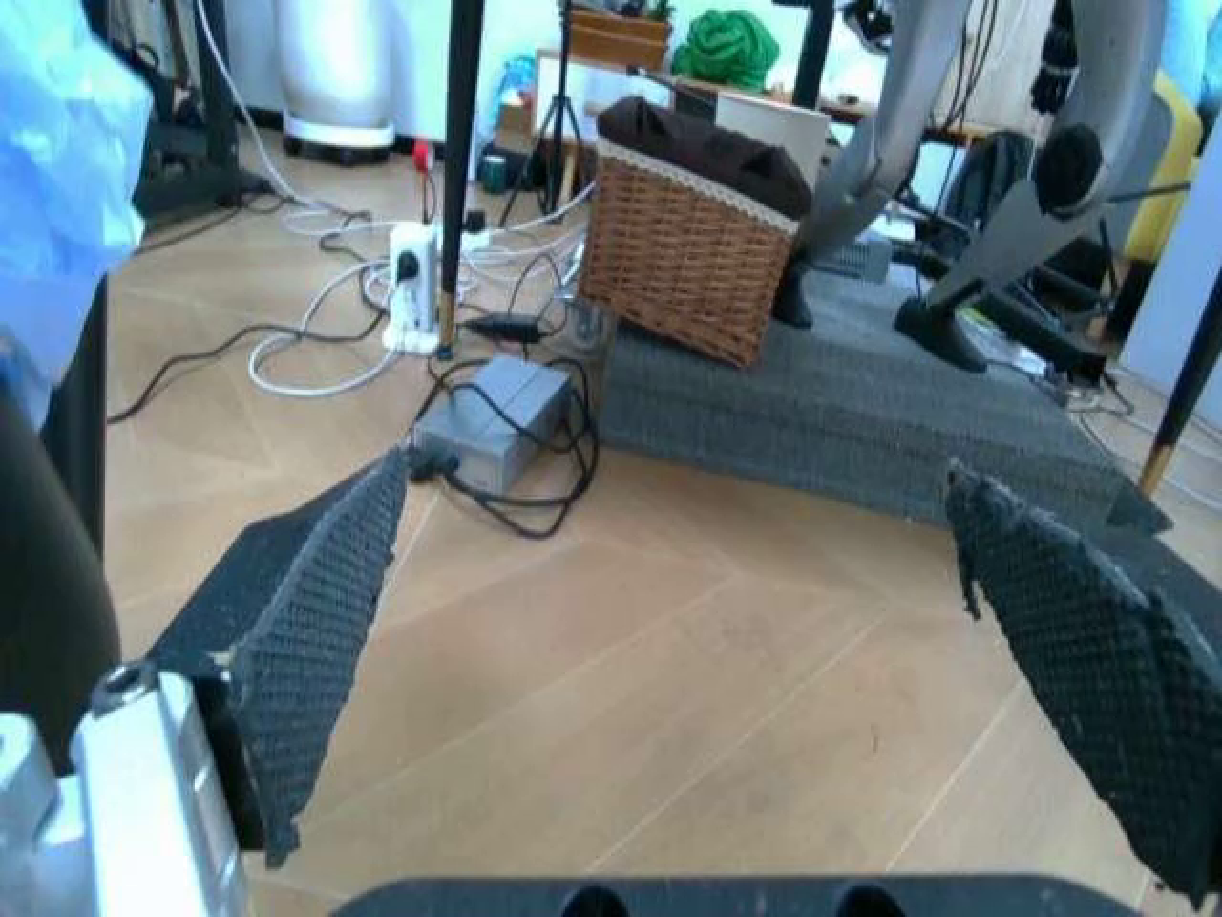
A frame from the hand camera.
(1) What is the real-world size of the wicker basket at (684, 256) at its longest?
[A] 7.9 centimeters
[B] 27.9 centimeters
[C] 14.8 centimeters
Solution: B
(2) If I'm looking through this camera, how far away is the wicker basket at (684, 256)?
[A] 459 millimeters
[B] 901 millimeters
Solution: B
